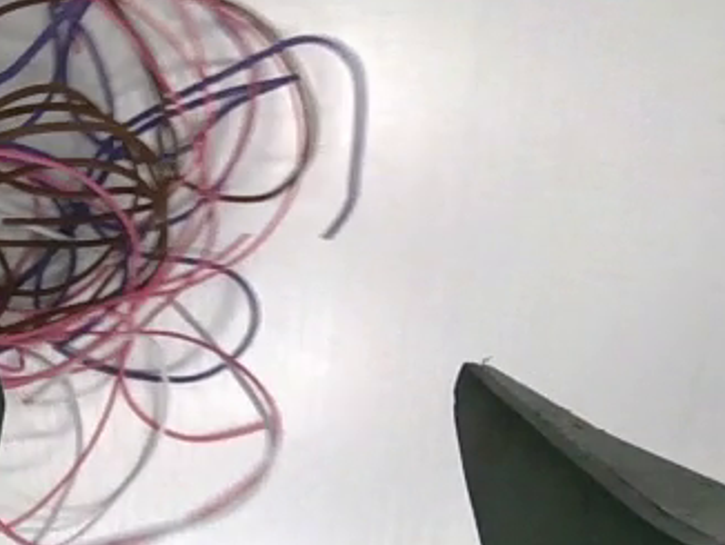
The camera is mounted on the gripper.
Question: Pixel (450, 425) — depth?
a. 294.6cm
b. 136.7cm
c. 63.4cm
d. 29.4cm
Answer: d

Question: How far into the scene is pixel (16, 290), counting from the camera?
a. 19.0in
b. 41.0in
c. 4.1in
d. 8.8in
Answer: d

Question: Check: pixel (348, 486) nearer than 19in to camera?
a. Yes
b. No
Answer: a

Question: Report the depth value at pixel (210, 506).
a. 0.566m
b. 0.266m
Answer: b

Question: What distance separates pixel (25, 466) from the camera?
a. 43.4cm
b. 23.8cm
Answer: b

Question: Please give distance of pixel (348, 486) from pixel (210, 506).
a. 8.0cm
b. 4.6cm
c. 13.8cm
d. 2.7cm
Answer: b

